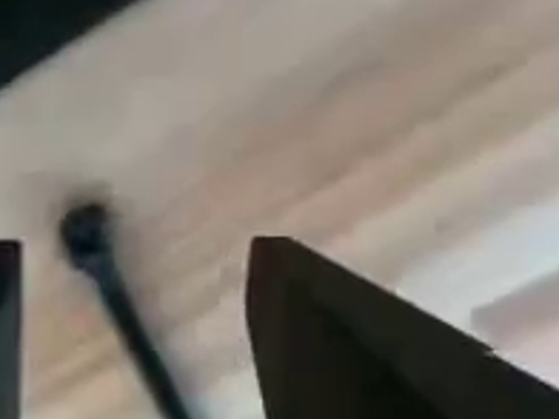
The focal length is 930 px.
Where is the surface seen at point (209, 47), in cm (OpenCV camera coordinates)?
(-0.9, -2.1, 12.1)

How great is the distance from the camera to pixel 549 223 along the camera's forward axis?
0.137 meters

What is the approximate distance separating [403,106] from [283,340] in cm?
4.3

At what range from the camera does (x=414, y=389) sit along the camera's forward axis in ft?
0.241

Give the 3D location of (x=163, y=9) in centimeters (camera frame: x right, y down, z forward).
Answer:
(-1.5, -2.6, 11.8)

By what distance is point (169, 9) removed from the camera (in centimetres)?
11.8

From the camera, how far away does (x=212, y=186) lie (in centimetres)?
13.2

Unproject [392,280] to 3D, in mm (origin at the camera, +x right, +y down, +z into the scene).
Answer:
(15, 10, 142)

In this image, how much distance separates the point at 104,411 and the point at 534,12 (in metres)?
0.089

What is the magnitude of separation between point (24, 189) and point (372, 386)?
70 millimetres

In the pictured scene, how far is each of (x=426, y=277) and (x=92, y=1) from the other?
6.3cm

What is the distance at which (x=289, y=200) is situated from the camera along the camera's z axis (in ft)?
0.439

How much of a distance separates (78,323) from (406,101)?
0.060 meters

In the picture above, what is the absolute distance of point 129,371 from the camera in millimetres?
149

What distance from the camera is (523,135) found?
0.130 m

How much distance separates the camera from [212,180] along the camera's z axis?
0.131m

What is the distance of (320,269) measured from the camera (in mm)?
99
